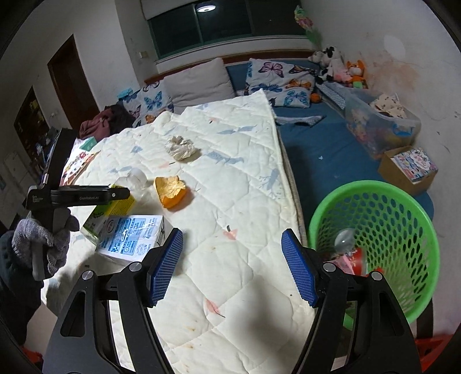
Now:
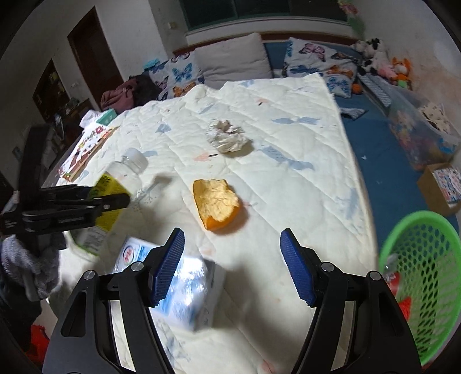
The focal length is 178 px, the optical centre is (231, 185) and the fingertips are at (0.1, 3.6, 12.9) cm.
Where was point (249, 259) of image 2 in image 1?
[192, 222]
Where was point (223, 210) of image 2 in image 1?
[174, 192]
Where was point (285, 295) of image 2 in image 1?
[219, 244]
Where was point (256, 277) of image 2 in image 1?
[198, 234]
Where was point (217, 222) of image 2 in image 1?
[169, 199]
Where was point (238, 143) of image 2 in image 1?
[187, 151]
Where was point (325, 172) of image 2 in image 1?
[252, 161]
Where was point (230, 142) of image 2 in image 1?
[181, 151]
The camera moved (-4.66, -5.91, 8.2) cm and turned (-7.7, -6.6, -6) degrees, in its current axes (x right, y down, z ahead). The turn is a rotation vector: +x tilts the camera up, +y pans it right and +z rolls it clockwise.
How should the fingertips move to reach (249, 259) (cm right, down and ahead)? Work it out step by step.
In image 1: (192, 222)
Lens distortion: small
Corrected for the turn = (192, 222) rotated by (7.7, 6.6, 6) degrees = (211, 194)
Disparity in y = 194 - 259 = -65 px
Pixels from centre = 194 - 185 = 9 px
Depth = (focal length · move down - pixels from centre · move ahead) / disparity = (178 · (-5.91) - 9 · 8.2) / (-65) = (-1051.98 - 73.8) / (-65) = -1125.78 / (-65) = 17.3 cm
Right of the camera ≈ 1.8 cm
Down from the camera ≈ 7.6 cm
Offset = (right, down, depth) - fingertips = (1.8, 7.6, 17.3) - (0.1, 3.6, 12.9) = (1.7, 4.0, 4.4) cm
Between the fingers? no
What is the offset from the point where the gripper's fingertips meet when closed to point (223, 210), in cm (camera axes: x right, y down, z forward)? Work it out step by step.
In image 1: (174, 192)
Lens distortion: small
Corrected for the turn = (174, 192) rotated by (7.7, 6.6, 6) degrees = (196, 163)
Disparity in y = 163 - 210 = -47 px
Pixels from centre = 163 - 185 = -22 px
Depth = (focal length · move down - pixels from centre · move ahead) / disparity = (178 · (-5.91) - (-22) · 8.2) / (-47) = (-1051.98 - (-180.4)) / (-47) = -871.58 / (-47) = 18.5 cm
Right of the camera = (x - centre x) · depth / focal length = (223 - 231) · 18.5 / 178 = -0.8 cm
Down from the camera = (y - centre y) · depth / focal length = (210 - 185) · 18.5 / 178 = 2.6 cm
Offset = (right, down, depth) - fingertips = (-0.8, 2.6, 18.5) - (0.1, 3.6, 12.9) = (-0.9, -1.0, 5.6) cm
Between the fingers? no
